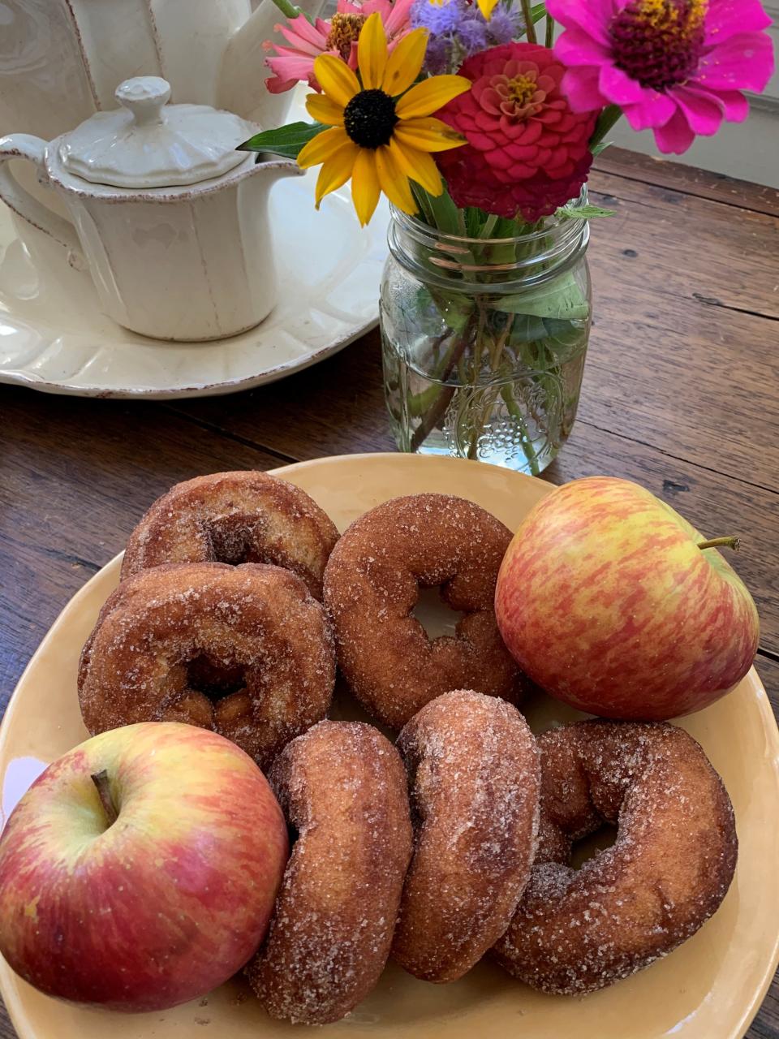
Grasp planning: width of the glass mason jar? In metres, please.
0.078
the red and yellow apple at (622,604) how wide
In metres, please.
0.073
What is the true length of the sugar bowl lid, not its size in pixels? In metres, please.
0.078
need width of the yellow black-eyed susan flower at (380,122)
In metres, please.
0.065
